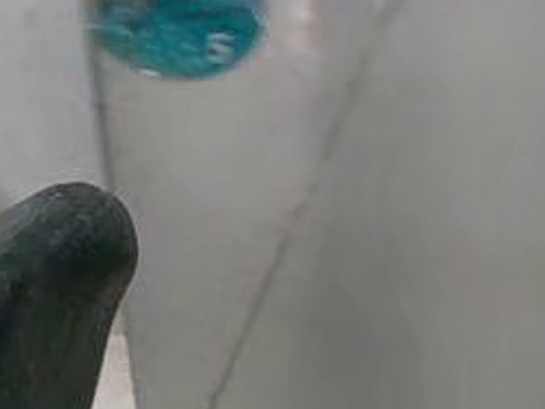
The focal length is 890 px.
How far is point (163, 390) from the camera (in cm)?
51.1
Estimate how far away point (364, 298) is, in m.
0.46
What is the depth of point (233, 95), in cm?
39.1
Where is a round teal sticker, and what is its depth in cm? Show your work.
Position in the image: (180, 3)
Endpoints: (95, 6), (265, 6)
Span in the image = 265 - 95 = 170 px
Real span ≈ 7.2 cm
Distance from the camera = focal length × real span / span in the image = 890 × 7.2 / 170 = 37.7 cm
